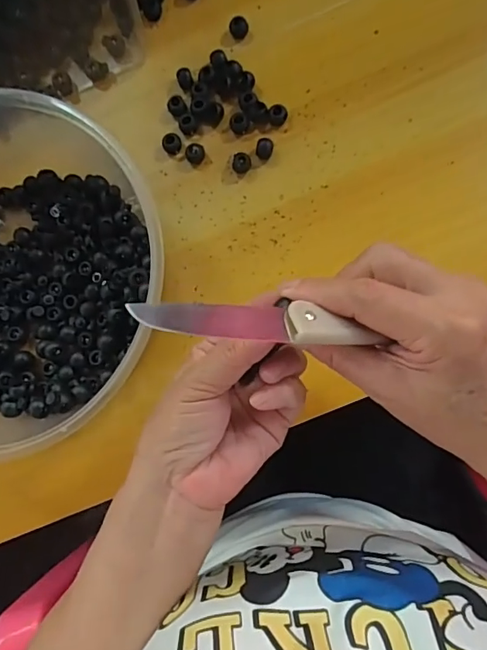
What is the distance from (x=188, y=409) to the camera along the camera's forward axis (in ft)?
0.794

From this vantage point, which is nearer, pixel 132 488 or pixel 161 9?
pixel 132 488

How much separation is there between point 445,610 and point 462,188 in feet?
0.931

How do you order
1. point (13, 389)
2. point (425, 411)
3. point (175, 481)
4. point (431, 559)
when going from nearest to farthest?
point (425, 411) < point (175, 481) < point (431, 559) < point (13, 389)

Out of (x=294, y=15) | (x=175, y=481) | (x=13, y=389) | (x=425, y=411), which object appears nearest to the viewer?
(x=425, y=411)

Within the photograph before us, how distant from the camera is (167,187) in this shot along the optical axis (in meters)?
0.385

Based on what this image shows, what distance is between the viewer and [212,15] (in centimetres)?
40.2

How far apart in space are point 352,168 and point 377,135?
0.109ft

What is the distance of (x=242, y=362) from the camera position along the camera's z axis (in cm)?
23.6

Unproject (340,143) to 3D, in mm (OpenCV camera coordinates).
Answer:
(77, -143, 371)

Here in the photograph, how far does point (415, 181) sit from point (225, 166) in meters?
0.150

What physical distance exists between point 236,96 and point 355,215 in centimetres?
13.8

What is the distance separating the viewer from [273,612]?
23.8cm

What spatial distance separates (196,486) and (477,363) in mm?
148

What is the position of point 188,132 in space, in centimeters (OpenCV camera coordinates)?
(-4.5, -15.8, 38.5)

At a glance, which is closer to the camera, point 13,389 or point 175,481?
point 175,481

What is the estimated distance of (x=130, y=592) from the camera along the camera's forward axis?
0.854ft

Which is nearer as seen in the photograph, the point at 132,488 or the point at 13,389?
the point at 132,488

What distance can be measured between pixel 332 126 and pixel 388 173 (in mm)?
59

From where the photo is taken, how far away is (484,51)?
36.7cm

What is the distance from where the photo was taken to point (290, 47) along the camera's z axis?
1.270 feet

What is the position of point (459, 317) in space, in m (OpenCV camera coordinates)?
(0.090, -0.003, 0.194)

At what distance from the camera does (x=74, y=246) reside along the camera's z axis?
37.7 cm
